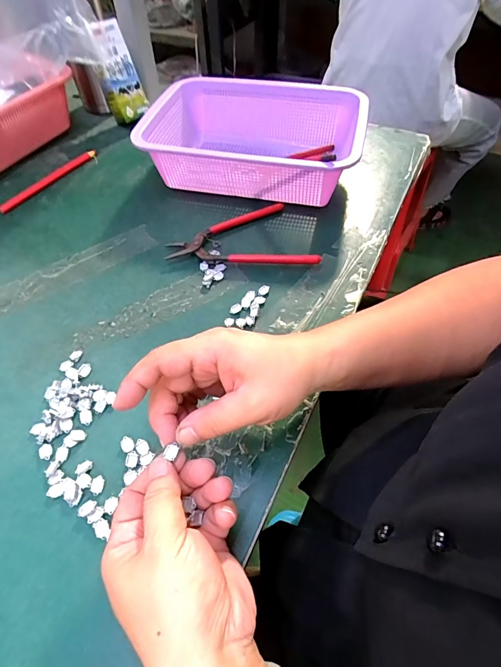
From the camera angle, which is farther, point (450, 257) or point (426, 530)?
point (450, 257)

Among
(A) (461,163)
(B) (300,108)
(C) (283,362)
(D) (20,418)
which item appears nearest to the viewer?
(C) (283,362)

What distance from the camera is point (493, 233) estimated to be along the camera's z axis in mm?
1540

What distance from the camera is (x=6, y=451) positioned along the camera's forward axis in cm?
29.1

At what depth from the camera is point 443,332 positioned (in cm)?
27.4

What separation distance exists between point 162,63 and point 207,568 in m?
2.06

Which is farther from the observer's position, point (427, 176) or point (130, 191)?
point (427, 176)

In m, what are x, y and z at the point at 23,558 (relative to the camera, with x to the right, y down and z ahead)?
(-0.154, 0.153, 0.249)

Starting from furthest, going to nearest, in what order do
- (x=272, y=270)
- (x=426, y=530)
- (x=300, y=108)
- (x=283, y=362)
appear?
(x=300, y=108) > (x=272, y=270) > (x=283, y=362) > (x=426, y=530)

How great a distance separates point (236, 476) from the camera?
0.28 m

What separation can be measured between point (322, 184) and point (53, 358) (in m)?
0.33

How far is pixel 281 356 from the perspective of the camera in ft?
0.76

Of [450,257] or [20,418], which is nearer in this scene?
[20,418]

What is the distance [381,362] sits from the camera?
0.864 ft

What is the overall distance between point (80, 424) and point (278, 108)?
473 millimetres

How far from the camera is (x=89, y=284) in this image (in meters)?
0.39

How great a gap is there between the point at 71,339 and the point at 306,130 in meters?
0.42

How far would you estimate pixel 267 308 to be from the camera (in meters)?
0.37

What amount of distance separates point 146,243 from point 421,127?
2.679ft

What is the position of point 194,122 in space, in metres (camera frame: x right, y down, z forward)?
(-0.081, -0.305, 0.530)

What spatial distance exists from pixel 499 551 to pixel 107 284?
37.9 cm

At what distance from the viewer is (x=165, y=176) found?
0.46m

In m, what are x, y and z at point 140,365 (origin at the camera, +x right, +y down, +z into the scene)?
(-0.067, 0.019, 0.224)
